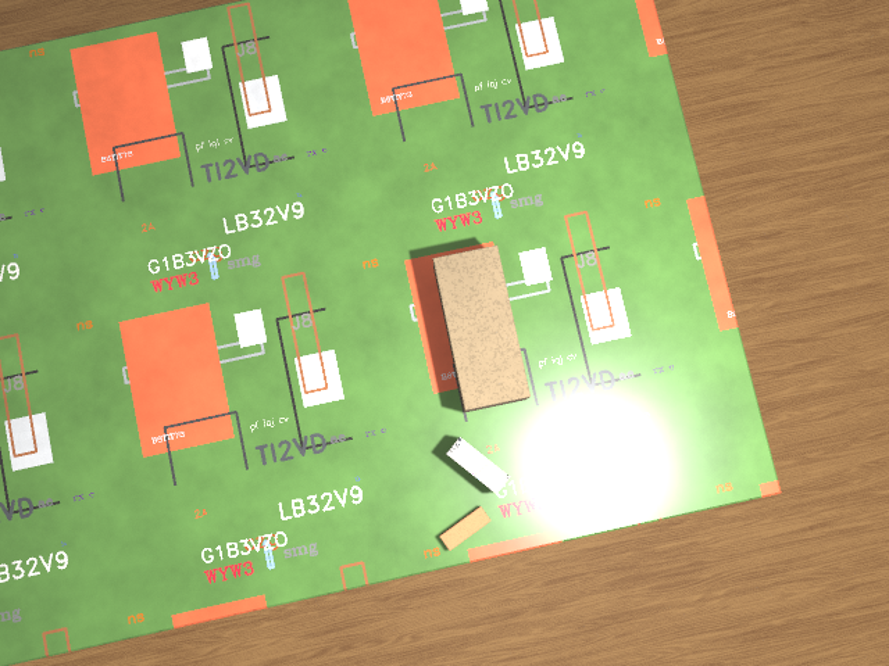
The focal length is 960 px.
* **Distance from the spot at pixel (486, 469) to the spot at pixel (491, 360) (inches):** 4.3
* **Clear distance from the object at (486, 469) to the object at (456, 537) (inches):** 0.8
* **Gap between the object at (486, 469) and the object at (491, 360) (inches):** 1.0
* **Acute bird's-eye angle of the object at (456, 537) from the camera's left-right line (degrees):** 36
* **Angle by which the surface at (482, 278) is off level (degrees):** 0
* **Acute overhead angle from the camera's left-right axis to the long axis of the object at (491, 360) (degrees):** 78
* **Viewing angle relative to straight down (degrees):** 7
